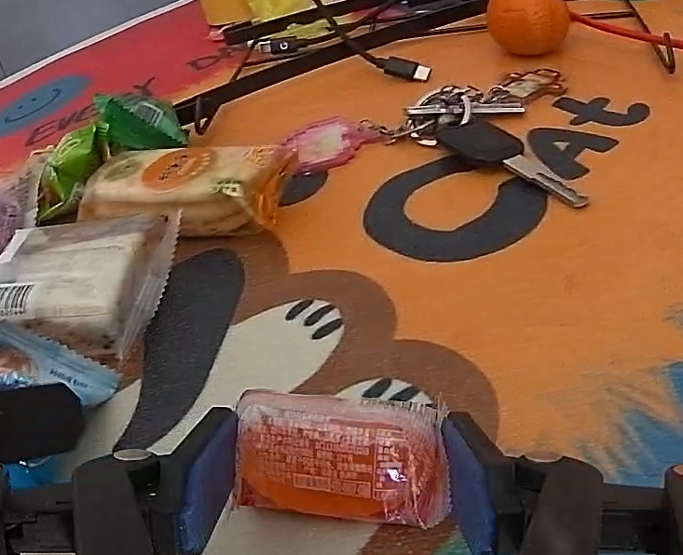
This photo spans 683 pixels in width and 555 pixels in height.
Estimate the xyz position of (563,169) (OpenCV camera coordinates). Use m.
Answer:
(0.085, -0.041, 0.256)

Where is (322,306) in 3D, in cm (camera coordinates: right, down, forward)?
(-0.6, 1.0, 22.7)

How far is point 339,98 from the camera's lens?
34.4cm

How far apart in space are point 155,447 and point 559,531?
0.15 meters

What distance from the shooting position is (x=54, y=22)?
1.81 metres

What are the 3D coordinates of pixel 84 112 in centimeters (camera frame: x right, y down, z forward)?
(-17.1, -11.0, 43.3)

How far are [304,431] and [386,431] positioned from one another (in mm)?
16

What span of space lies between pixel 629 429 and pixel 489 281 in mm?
71

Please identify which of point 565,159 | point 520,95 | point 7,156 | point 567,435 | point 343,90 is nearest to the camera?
point 567,435

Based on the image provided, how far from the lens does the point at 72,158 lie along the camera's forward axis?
297mm

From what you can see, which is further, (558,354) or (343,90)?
(343,90)

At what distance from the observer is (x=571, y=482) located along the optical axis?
0.09 m

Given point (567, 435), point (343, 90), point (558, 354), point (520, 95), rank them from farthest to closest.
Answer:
point (343, 90) → point (520, 95) → point (558, 354) → point (567, 435)

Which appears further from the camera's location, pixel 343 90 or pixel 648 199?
pixel 343 90

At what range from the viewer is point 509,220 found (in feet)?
0.79

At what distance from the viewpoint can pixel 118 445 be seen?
0.20m

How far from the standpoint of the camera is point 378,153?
29.5 centimetres

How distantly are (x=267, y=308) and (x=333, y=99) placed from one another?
15.2cm

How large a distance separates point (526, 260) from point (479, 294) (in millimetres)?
22

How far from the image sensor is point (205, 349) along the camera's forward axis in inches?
8.83

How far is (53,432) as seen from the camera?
158 millimetres

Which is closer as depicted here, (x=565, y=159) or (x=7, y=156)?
(x=565, y=159)

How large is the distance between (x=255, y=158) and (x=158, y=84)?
8.17 inches
